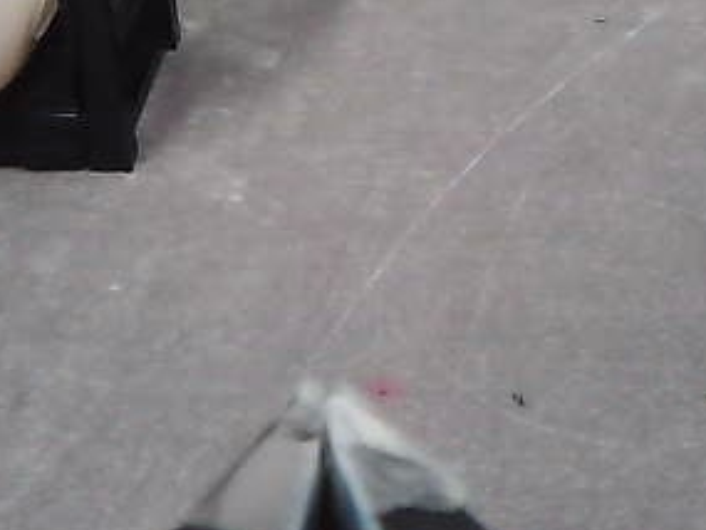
Looking through the camera, the spot at pixel (432, 330) is about 329mm away.
Looking through the camera, the spot at pixel (630, 229) is about 365mm away.
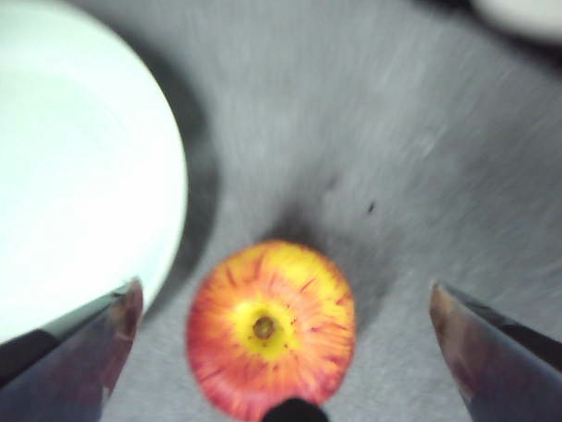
Looking through the camera, the spot at pixel (177, 117) is about 228mm away.
Looking through the camera, the spot at pixel (172, 206) is about 198mm away.
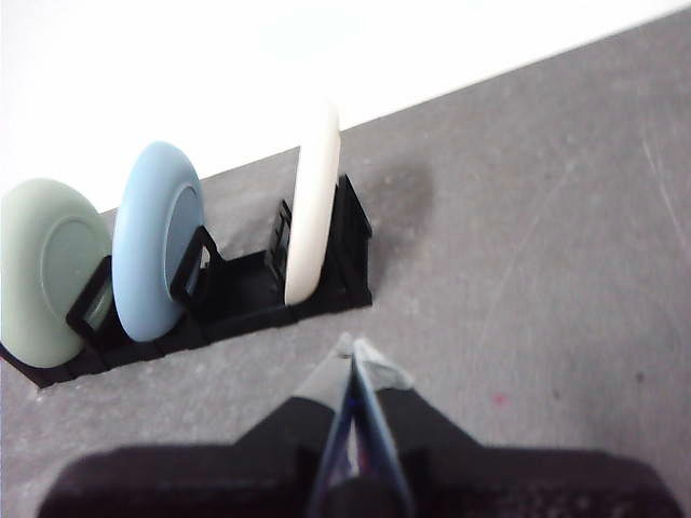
Looking through the camera, the spot at pixel (446, 39) is about 689mm away.
Looking through the camera, the spot at pixel (422, 67) is about 713mm away.
